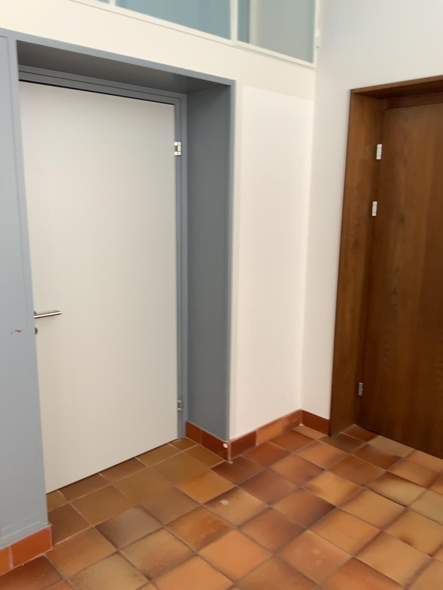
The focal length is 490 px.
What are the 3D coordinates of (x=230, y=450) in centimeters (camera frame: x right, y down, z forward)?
(6, 97, 308)

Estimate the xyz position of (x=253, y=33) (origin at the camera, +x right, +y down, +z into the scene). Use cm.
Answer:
(22, -178, 332)

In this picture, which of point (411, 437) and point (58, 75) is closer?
point (58, 75)

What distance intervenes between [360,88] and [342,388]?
1881 millimetres

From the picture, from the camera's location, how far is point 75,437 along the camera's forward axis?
2752 mm

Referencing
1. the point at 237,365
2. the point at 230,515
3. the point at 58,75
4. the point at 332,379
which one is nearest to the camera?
the point at 58,75

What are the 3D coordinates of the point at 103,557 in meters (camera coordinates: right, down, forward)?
(-0.52, 1.16, 2.19)

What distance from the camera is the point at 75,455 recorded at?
2.77 meters

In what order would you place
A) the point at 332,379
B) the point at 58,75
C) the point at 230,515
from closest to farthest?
1. the point at 58,75
2. the point at 230,515
3. the point at 332,379

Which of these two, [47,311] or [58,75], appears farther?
[47,311]

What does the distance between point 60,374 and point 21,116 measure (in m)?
1.30

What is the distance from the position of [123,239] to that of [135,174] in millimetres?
370

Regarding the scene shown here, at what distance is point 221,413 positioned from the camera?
306 centimetres

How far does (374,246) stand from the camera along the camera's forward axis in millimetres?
3200

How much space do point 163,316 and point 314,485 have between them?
4.32 feet

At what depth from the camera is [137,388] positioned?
301 centimetres

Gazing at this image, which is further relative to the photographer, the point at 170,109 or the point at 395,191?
the point at 395,191

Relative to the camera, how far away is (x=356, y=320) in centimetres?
327

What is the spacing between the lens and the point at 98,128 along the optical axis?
2.54m

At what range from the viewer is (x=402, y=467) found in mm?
2945

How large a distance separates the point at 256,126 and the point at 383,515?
2.20 meters

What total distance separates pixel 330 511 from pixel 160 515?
34.0 inches

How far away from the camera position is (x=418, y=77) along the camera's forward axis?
8.42 ft
